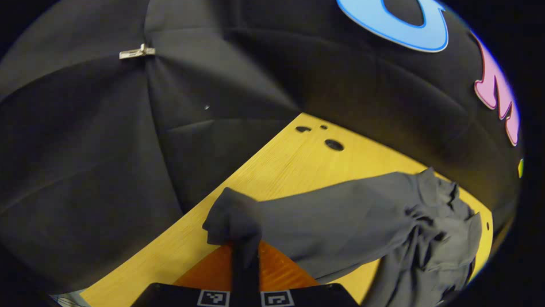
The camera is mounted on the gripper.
- Tell me how far into the scene the metal clip at x=137, y=52 sits, measured from the camera.
- 30.7 centimeters
- camera to the sleeve at x=333, y=221 distance pls
- 26.2 centimeters
- How far away does the point at x=363, y=136 sit from the point where this was shot?
- 53.7 centimeters
